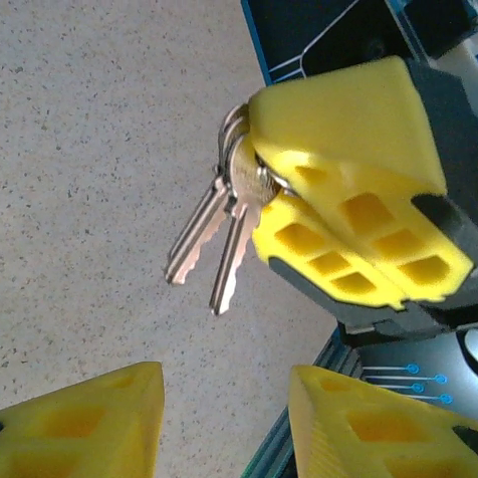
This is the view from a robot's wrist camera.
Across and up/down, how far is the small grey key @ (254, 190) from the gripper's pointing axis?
0.6 cm to the right, 4.5 cm up
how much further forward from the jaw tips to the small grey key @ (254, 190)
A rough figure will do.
1 centimetre
